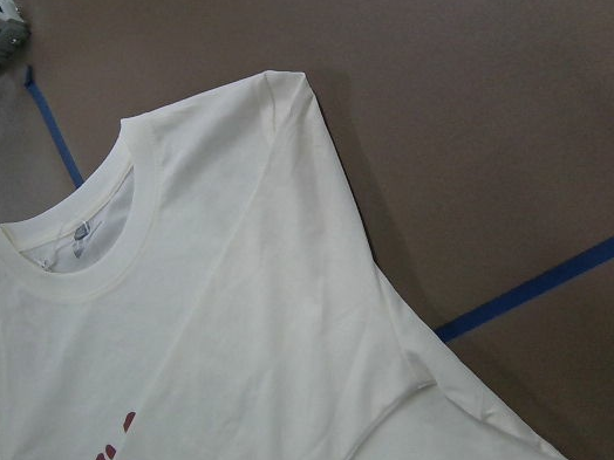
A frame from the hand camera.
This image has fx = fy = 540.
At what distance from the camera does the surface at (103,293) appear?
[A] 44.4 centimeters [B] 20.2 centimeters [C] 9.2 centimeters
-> A
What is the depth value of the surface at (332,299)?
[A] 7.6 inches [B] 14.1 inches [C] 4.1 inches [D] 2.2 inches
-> B
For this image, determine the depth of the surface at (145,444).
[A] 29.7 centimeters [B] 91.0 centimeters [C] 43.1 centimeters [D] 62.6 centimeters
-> C
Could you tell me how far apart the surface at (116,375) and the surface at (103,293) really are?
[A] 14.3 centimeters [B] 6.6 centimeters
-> B
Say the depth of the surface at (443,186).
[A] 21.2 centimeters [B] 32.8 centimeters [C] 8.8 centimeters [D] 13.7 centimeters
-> B
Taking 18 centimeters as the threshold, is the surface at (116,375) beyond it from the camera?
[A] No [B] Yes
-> B
